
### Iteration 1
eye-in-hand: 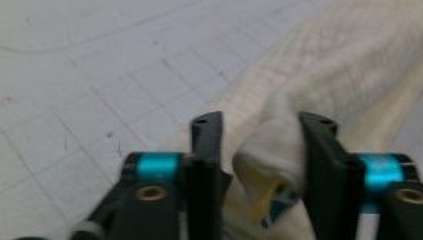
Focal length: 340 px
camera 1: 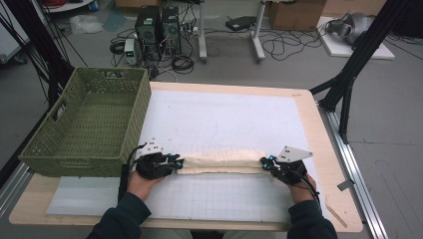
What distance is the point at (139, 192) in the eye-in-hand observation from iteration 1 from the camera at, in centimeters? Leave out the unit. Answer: 7.0

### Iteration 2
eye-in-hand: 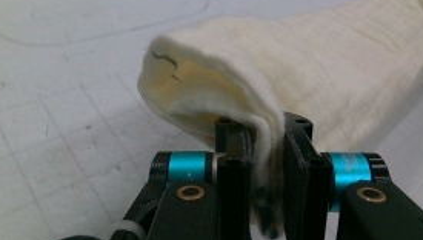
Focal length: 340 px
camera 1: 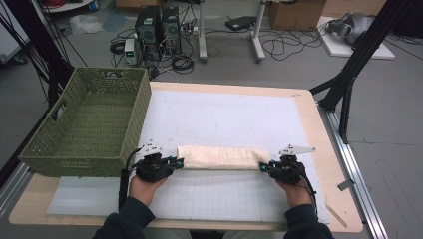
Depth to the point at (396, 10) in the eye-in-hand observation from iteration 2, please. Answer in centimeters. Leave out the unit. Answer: 24.1
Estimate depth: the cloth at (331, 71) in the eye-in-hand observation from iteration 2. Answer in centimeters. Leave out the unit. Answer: 17.4
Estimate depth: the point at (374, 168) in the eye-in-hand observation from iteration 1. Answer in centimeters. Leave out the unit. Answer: 7.6
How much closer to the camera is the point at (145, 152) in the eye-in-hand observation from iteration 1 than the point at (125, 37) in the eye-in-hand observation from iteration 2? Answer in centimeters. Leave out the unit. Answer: 11.8
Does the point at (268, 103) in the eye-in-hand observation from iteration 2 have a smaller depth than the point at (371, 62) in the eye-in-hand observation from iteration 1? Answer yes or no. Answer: yes
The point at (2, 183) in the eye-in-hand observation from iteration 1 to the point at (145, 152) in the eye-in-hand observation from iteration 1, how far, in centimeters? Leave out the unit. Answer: 6.9
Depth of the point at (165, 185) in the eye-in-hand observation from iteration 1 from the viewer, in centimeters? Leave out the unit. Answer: 7.2
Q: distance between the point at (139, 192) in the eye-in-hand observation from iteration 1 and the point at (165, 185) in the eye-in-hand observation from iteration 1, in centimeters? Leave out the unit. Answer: 0.6
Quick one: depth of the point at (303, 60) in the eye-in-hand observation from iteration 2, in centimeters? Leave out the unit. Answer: 16.9
